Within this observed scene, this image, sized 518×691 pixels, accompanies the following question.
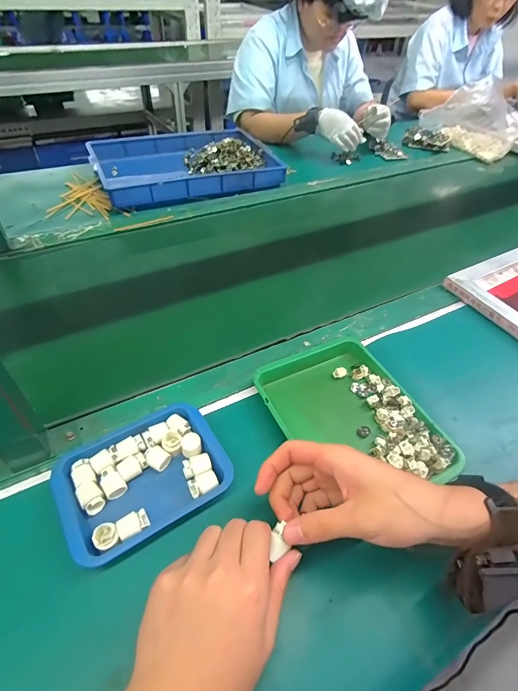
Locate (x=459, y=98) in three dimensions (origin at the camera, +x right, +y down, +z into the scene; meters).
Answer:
(0.562, -0.693, 1.030)

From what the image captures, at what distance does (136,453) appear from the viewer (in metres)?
0.386

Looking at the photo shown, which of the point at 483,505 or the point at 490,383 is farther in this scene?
the point at 490,383

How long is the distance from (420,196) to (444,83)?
0.456m

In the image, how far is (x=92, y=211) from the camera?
0.736 m

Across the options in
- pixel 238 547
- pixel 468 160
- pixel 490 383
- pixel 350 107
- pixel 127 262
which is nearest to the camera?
pixel 238 547

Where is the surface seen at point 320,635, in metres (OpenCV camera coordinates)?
(0.051, 0.242, 0.307)

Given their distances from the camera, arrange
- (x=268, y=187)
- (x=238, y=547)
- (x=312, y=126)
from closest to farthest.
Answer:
(x=238, y=547), (x=268, y=187), (x=312, y=126)

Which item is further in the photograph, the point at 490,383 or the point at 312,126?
the point at 312,126

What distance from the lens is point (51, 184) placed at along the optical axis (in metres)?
0.775

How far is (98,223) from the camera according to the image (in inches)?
27.97

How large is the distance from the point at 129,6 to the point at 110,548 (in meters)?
1.903

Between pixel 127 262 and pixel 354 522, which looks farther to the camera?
pixel 127 262

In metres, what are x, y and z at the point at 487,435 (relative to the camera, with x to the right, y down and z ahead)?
(0.277, 0.109, 0.445)

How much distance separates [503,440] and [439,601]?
202 mm

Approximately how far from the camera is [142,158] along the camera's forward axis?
0.907m

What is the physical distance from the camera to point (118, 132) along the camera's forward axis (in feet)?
5.655

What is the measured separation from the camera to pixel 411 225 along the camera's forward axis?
1.246 meters

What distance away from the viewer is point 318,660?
0.975 ft

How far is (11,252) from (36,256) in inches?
1.50

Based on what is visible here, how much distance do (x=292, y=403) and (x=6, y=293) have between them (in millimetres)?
479

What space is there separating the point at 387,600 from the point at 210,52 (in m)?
2.061

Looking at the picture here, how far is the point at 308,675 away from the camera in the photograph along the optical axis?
0.954 feet
